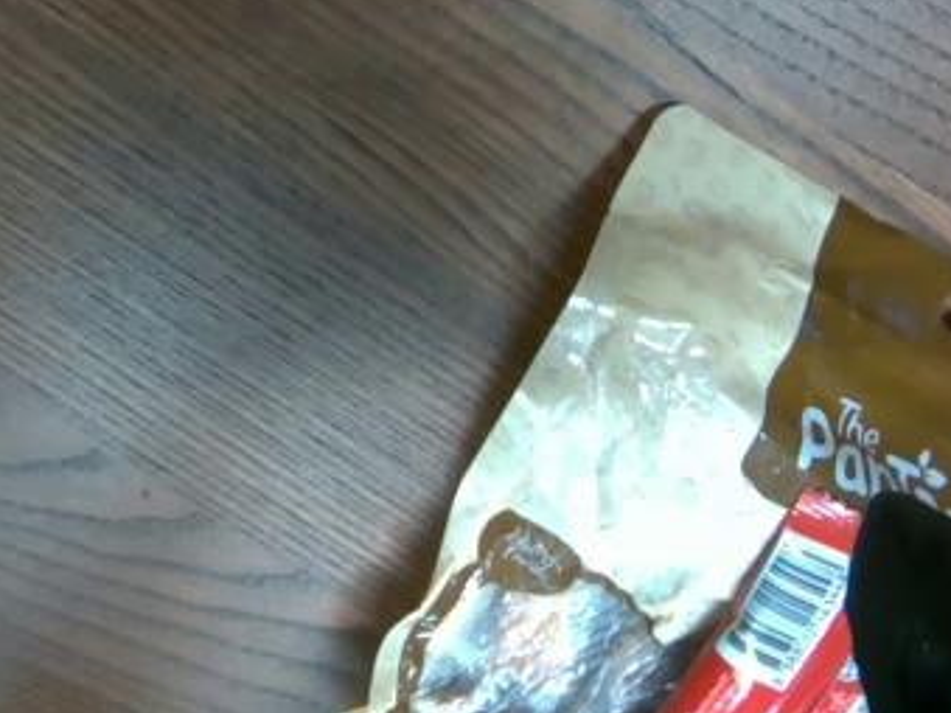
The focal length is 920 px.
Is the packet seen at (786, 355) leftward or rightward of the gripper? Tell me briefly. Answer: right
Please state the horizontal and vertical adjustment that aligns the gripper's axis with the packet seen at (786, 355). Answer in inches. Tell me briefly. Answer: You'd move 3.5 inches right and 1.4 inches down.
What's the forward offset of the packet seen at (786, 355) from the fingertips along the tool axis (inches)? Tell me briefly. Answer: 3.4 inches more.
